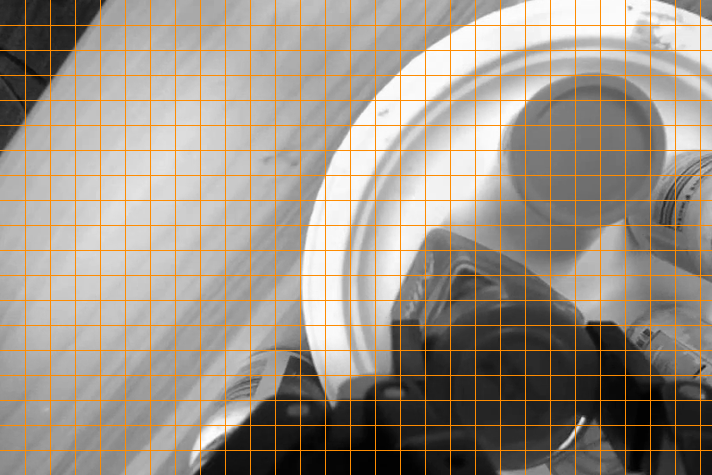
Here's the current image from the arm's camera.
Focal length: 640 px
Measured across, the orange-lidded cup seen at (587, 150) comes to 2 in.
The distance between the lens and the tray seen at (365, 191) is 10 in.
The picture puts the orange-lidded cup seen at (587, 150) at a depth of 8 in.
